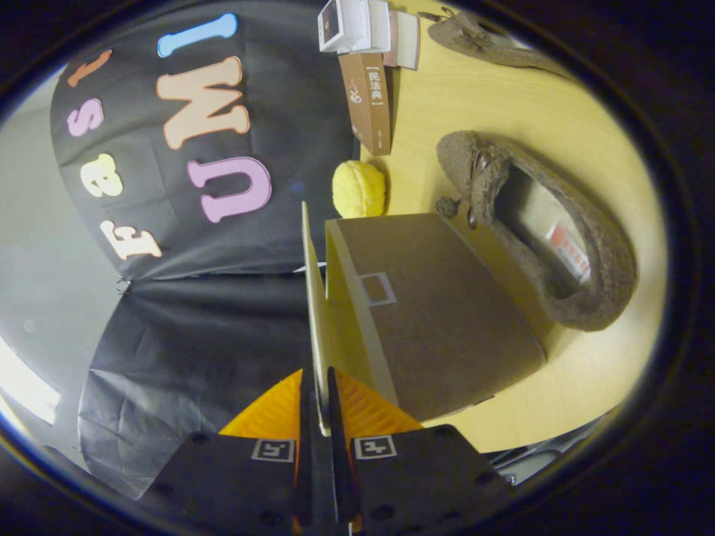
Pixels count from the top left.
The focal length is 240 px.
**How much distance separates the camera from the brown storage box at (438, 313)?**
19 cm

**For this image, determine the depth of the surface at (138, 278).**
111 cm

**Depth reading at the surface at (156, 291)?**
100 cm

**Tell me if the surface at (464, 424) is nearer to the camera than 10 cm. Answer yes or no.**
no

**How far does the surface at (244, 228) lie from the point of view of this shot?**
101 cm

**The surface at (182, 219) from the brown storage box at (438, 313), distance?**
117 cm

